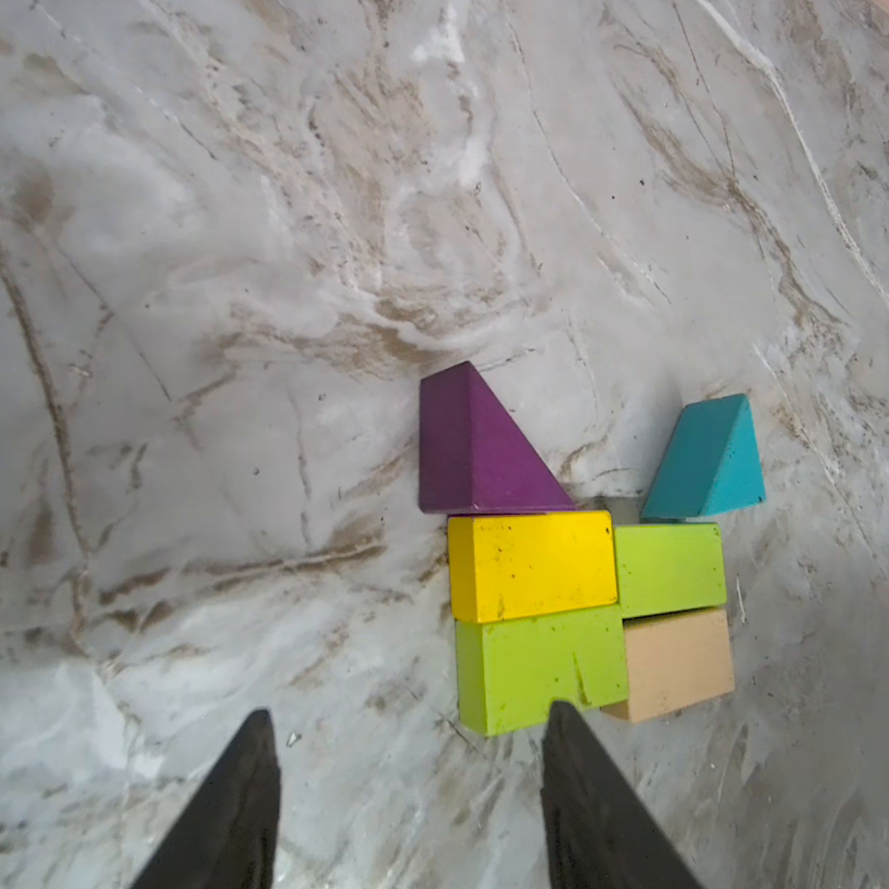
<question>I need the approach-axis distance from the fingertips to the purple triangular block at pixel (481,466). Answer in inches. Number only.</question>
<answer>3.2</answer>
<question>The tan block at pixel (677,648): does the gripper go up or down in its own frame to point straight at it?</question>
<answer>down</answer>
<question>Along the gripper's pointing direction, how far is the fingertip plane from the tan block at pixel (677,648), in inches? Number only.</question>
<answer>3.8</answer>
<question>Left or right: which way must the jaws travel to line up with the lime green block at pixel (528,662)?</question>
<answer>right</answer>
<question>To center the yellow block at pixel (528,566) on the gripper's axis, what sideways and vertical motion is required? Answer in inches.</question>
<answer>right by 1.5, down by 1.7</answer>
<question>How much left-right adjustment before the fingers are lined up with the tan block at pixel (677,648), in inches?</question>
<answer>right by 3.9</answer>
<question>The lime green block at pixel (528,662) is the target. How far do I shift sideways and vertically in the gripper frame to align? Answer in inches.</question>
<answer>right by 1.4, down by 2.6</answer>
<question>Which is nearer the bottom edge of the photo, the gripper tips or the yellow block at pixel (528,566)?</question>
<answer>the gripper tips</answer>
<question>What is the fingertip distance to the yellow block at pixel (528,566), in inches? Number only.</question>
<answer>4.1</answer>
